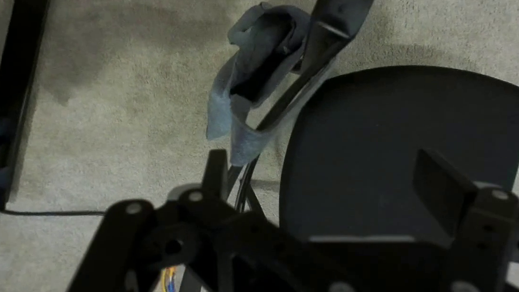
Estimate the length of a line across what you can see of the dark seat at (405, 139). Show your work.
True span: about 31.2 cm
Edges: (402, 234), (409, 66)
Apparent span = sqrt((409 - 402)^2 + (234 - 66)^2) = 168 px
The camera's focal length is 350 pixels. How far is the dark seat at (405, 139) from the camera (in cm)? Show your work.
Distance = focal length * true span / apparent span = 350 * 31.2 / 168 = 65.0 cm
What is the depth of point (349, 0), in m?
0.17
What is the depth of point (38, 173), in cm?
108.4
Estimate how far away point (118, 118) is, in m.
1.07
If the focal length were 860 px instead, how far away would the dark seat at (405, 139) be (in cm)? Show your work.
Distance = focal length * true span / apparent span = 860 * 31.2 / 168 = 159.7 cm
